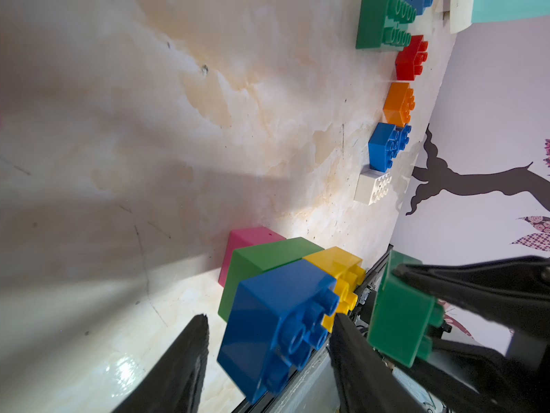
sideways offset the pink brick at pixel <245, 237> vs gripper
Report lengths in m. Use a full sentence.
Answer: For the fingers to line up with the pink brick at pixel <245, 237>, the hand should shift 0.012 meters to the left.
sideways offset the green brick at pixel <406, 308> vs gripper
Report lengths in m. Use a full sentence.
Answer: For the fingers to line up with the green brick at pixel <406, 308>, the hand should shift 0.061 meters to the right.
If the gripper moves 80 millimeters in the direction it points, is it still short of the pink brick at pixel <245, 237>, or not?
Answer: No.
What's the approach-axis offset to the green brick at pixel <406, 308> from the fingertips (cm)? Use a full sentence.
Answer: Along the tool axis, the green brick at pixel <406, 308> sits beyond the tool tip by 0.8 centimeters.
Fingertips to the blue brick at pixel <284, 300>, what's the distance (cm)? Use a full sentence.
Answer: The distance separating the blue brick at pixel <284, 300> from the fingertips is 2.3 centimeters.
